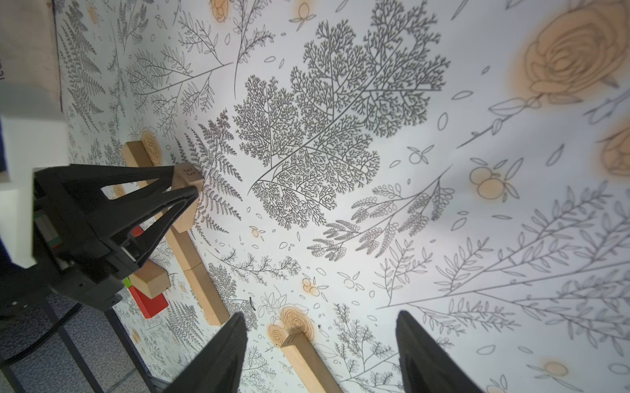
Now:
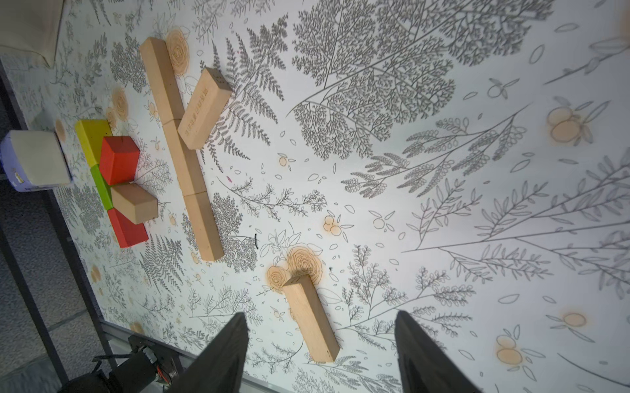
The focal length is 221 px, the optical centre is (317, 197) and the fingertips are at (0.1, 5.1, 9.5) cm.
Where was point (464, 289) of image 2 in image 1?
[441, 341]
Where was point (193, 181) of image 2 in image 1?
[187, 258]
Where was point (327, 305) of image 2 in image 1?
[326, 359]
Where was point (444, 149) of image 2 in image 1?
[386, 213]
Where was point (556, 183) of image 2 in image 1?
[497, 238]
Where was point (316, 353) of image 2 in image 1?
out of view
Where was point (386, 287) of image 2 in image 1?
[372, 341]
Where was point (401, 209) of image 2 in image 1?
[364, 269]
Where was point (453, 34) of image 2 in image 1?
[365, 111]
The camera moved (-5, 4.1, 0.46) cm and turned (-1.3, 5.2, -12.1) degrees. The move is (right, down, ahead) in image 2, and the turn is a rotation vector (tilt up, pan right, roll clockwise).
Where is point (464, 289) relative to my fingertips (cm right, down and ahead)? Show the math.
Match in image 1: (441, 341)
Lens distortion: small
With the camera's turn undone = (441, 341) rotated by (1.3, -5.2, 12.1) degrees = (384, 348)
Shift in x = 384 - 464 = -80 px
Pixels from centre = 384 - 317 = 67 px
Depth = (focal length · move right - pixels from centre · move ahead) / shift = (221 · (-5) - 67 · 0.46) / (-80) = (-1105 - 30.82) / (-80) = -1135.82 / (-80) = 14.2 cm
Right of the camera ≈ 9.4 cm
Down from the camera ≈ 5.4 cm
From the fingertips = (right, down, depth) - fingertips = (9.4, 5.4, 14.2) - (0.1, 5.1, 9.5) = (9.3, 0.3, 4.7) cm
Between the fingers? no
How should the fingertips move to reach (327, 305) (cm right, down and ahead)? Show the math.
Match in image 1: (326, 359)
Lens distortion: small
With the camera's turn undone = (326, 359) rotated by (1.3, -5.2, 12.1) degrees = (273, 349)
Shift in x = 273 - 327 = -54 px
Pixels from centre = 273 - 317 = -44 px
Depth = (focal length · move right - pixels from centre · move ahead) / shift = (221 · (-5) - (-44) · 0.46) / (-54) = (-1105 - (-20.24)) / (-54) = -1084.76 / (-54) = 20.1 cm
Right of the camera ≈ 0.9 cm
Down from the camera ≈ 9.1 cm
From the fingertips = (right, down, depth) - fingertips = (0.9, 9.1, 20.1) - (0.1, 5.1, 9.5) = (0.8, 4.0, 10.6) cm
Between the fingers? no
